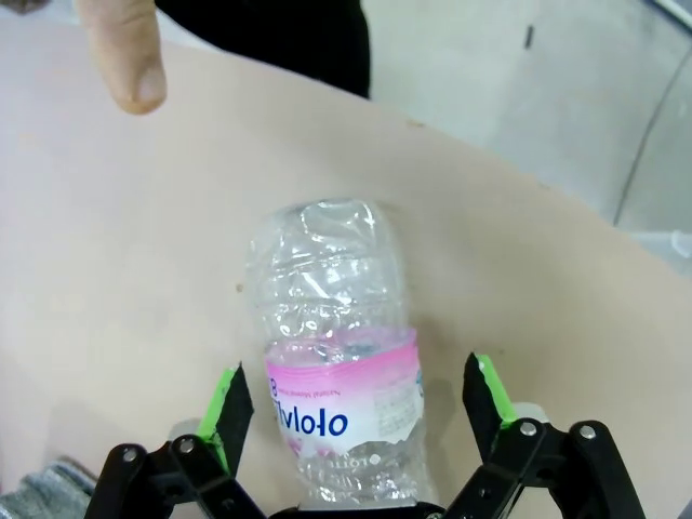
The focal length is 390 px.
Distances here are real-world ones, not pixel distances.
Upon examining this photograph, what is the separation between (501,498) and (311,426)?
62mm

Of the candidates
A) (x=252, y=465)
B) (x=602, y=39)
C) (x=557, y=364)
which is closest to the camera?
(x=557, y=364)

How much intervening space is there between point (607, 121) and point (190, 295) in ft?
4.01

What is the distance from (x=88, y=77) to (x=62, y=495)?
253 millimetres

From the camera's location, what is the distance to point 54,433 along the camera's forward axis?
197 mm

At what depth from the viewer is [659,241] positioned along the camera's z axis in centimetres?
92.9

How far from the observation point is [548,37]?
93.2 cm

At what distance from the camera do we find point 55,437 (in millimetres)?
198

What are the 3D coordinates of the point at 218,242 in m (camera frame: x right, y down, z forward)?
(-0.055, -0.011, 0.173)

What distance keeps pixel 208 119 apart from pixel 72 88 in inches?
4.17

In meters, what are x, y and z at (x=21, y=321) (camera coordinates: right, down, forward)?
(-0.208, 0.035, 0.195)

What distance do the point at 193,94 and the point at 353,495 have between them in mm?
183

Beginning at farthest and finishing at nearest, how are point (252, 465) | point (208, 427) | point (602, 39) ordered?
point (602, 39), point (252, 465), point (208, 427)

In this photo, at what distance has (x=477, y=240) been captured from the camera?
0.16 meters

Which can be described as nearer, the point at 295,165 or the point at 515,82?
the point at 295,165

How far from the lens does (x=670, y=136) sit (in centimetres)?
89.8

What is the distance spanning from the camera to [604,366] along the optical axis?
6.06 inches

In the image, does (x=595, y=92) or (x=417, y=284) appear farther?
(x=595, y=92)

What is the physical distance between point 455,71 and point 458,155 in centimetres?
99.9

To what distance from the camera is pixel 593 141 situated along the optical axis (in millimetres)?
943

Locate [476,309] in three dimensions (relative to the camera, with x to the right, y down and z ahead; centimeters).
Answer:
(5.7, 1.8, 16.1)

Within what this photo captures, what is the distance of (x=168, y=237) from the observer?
0.18 m

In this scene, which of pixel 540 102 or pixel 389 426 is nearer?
pixel 389 426
